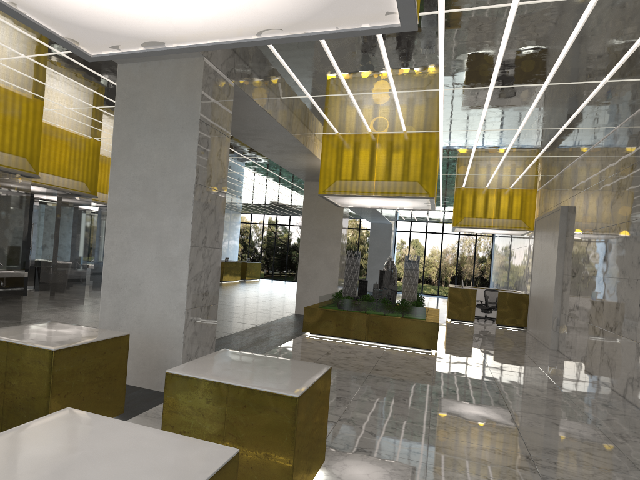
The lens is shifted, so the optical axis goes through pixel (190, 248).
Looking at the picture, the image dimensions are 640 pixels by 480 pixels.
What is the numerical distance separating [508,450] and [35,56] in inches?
408

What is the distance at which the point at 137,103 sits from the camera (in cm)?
890

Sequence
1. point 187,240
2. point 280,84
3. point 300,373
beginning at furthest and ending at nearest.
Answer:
point 280,84
point 187,240
point 300,373

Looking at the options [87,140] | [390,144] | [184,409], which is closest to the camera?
[184,409]

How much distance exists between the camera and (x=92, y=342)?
20.6ft

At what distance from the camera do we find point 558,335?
16814 millimetres

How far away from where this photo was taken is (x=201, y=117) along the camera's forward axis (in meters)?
8.47

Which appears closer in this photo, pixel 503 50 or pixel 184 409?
pixel 184 409

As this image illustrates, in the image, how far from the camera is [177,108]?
28.1ft

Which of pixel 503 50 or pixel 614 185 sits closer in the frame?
pixel 503 50

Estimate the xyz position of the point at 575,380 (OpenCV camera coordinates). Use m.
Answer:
(8.76, 3.01, 12.16)

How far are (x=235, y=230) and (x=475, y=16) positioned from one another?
41007 millimetres

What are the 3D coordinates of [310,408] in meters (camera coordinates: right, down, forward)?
(1.12, 1.51, 5.01)

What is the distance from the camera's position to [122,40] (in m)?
4.79

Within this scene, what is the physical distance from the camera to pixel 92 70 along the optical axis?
1132 cm

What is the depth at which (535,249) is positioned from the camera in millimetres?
21045

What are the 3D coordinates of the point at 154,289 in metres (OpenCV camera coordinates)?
(-0.58, 0.67, 8.66)

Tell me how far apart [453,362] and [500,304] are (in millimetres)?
11548

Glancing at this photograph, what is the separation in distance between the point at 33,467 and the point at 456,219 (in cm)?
2452

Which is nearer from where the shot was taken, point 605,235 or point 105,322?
point 105,322

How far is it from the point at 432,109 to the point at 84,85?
8.04 metres

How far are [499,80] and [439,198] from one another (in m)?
19.2

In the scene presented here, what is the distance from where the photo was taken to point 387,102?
11891 mm
